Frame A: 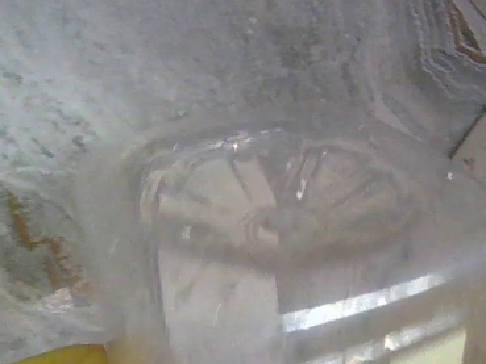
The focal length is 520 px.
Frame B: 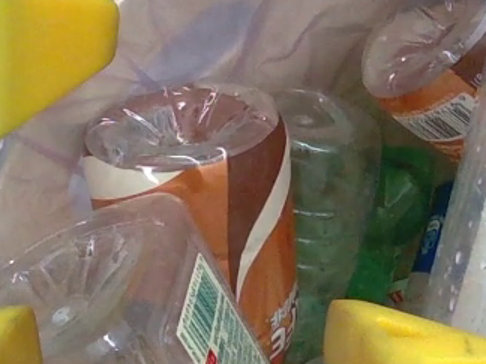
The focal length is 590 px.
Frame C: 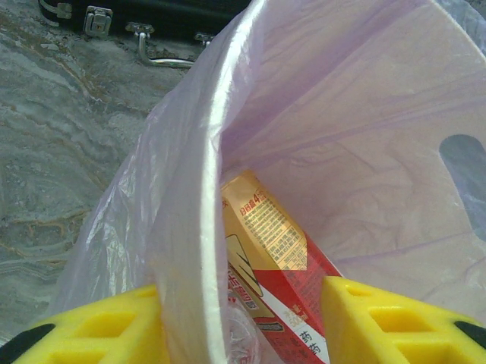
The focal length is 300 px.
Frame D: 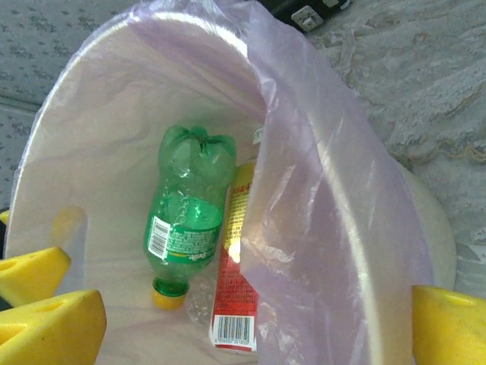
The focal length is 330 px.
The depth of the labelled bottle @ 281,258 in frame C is 196 mm.
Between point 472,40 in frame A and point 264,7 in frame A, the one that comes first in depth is point 264,7 in frame A.
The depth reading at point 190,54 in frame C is 436 mm.
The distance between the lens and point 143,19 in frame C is 360 mm.
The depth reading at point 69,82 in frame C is 334 mm.
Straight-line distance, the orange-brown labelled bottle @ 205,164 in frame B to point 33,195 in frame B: 55 mm.
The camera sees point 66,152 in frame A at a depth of 101 mm.
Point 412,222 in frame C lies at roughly 252 mm from the camera.
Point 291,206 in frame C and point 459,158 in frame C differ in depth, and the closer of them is point 459,158 in frame C.
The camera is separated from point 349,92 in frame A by 125 mm.
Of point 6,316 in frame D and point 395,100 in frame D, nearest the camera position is point 6,316 in frame D.
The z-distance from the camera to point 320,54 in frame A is 118 mm.
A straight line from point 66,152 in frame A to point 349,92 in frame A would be 67 mm long.
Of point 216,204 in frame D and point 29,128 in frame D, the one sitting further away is point 29,128 in frame D.
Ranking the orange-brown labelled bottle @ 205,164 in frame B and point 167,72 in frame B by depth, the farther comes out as point 167,72 in frame B.
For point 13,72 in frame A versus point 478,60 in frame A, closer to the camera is point 13,72 in frame A.
